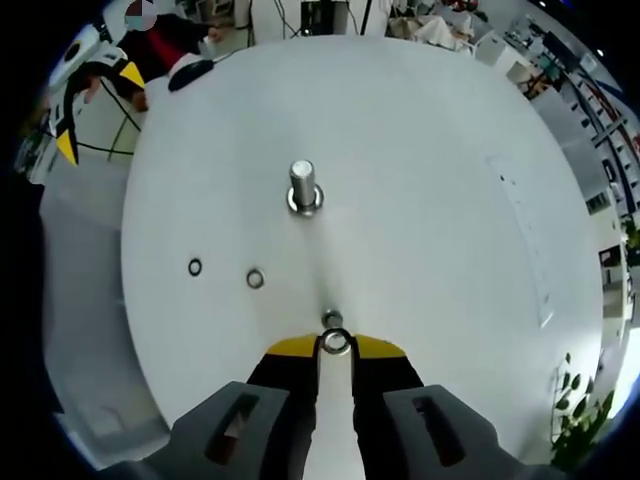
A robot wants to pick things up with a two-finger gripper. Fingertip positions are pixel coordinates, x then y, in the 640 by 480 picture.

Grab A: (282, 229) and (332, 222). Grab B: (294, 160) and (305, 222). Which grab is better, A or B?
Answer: B

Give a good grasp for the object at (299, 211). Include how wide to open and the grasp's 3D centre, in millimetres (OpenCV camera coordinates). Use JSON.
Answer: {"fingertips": [[280, 192], [327, 187]], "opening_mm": 41, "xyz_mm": [-20, -48, 178]}

